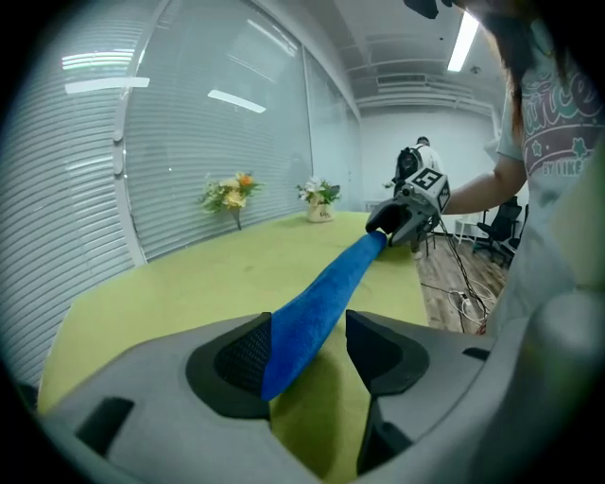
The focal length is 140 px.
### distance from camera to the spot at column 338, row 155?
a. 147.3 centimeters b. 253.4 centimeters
a. 147.3 centimeters

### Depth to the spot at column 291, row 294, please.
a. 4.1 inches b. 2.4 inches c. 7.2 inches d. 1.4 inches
c. 7.2 inches

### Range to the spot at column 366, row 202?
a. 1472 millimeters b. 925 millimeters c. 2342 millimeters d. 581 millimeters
c. 2342 millimeters

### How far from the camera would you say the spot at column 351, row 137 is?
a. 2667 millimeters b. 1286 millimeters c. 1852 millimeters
c. 1852 millimeters

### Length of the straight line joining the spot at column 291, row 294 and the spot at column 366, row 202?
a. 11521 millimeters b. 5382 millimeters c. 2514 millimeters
c. 2514 millimeters

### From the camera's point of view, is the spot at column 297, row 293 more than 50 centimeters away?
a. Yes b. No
b. No

